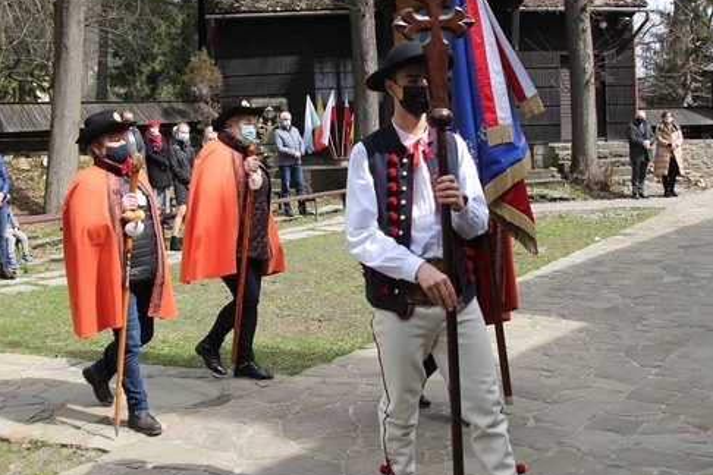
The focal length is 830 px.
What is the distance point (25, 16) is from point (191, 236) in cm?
1807

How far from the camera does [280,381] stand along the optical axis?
588 cm

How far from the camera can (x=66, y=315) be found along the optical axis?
8.26 metres

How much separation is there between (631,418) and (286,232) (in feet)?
30.7

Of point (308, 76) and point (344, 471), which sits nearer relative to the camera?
point (344, 471)

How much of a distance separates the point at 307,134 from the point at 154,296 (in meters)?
15.4

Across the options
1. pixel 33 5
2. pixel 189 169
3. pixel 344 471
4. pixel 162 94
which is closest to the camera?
pixel 344 471

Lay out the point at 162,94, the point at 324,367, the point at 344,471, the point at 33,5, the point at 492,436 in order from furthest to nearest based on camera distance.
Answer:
the point at 162,94 > the point at 33,5 > the point at 324,367 > the point at 344,471 > the point at 492,436

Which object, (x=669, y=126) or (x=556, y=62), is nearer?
(x=669, y=126)

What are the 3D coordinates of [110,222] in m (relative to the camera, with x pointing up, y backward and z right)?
(0.09, -4.74, -1.42)

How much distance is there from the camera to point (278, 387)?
5738mm

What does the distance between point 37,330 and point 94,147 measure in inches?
140

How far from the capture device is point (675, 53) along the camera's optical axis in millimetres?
32368

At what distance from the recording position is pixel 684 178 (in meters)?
20.3

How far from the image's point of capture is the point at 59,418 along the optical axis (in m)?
5.20

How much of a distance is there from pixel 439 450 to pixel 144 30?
2507 cm

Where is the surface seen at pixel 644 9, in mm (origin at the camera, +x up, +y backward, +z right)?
(5999, -22345, 7538)

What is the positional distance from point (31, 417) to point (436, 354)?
2954 millimetres

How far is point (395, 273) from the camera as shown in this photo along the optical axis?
11.0 feet

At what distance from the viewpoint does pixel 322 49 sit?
69.9 feet

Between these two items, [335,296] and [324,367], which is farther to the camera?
[335,296]

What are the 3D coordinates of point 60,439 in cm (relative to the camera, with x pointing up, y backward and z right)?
(-119, -482, -173)

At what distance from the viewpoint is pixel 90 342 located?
720 centimetres
